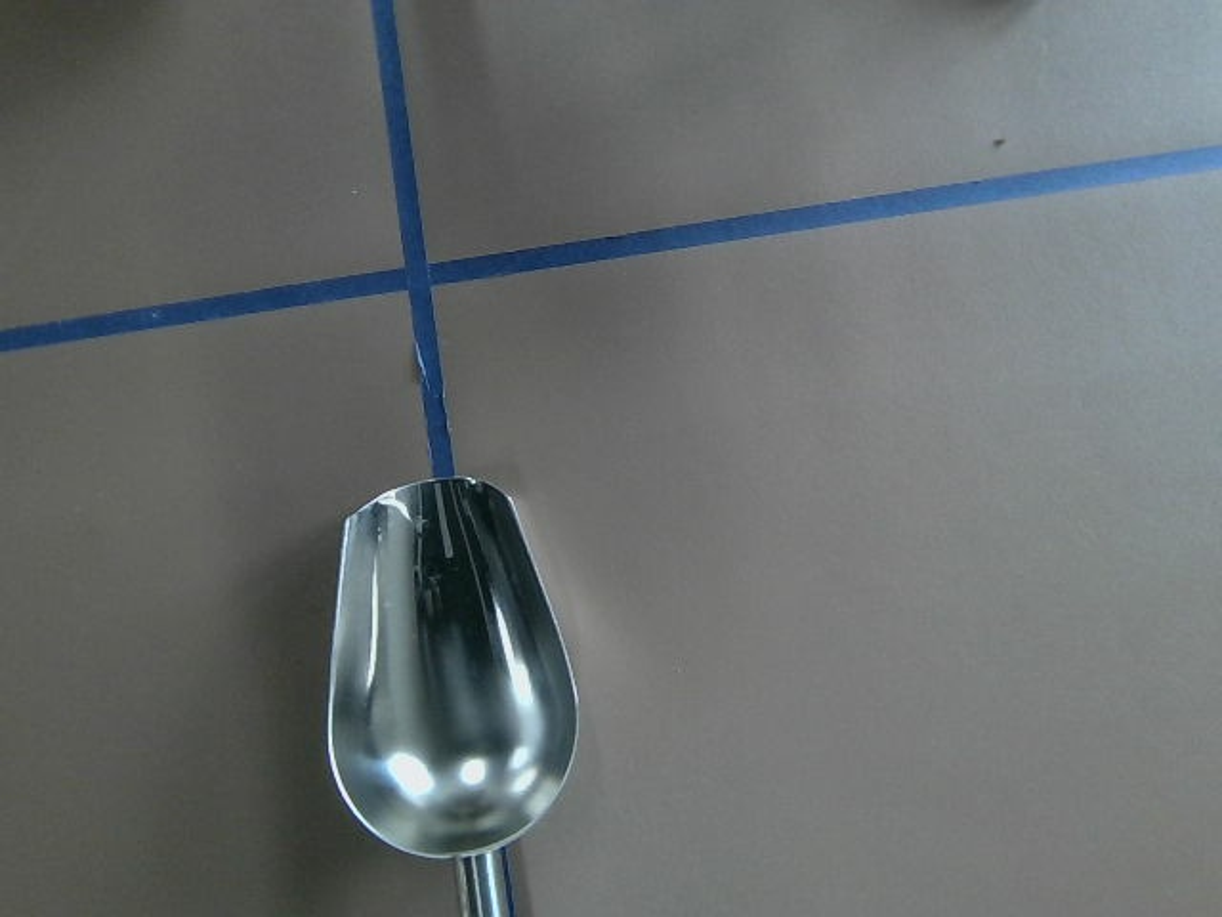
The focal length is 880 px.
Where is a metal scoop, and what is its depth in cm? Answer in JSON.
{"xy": [451, 696], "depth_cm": 35.2}
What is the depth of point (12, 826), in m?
0.385
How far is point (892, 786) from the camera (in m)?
0.374
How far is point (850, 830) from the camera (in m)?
0.374
